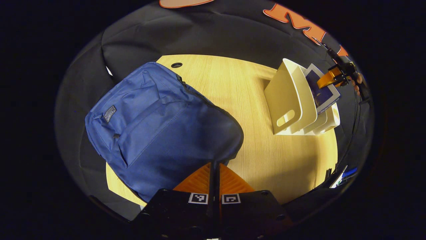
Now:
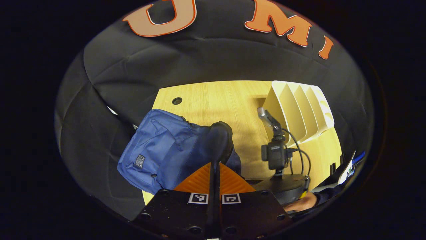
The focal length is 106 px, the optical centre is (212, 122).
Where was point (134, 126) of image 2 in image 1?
hidden
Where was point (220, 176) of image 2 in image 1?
on the gripper
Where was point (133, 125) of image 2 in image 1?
hidden
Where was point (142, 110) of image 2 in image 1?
hidden
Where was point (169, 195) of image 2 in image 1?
on the gripper
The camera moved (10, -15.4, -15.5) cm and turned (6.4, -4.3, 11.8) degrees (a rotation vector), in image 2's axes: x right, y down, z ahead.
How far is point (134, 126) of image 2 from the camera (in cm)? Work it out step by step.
Match in image 1: hidden, so can't triangulate
Depth by eye: about 75.3 cm
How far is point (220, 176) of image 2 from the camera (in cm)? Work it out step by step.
Match in image 1: it moves with the camera, so can't triangulate
Depth by eye: about 10.5 cm
